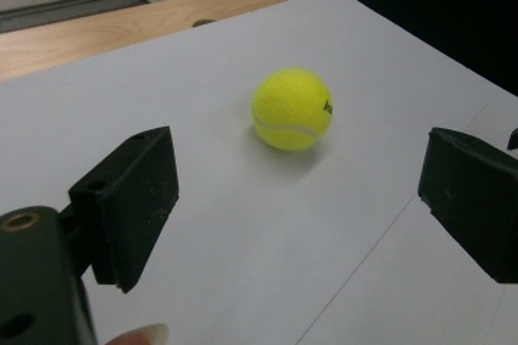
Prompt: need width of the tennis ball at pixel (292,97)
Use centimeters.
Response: Just about 6.1 cm.

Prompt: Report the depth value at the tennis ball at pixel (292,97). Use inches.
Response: That's 9.0 in.

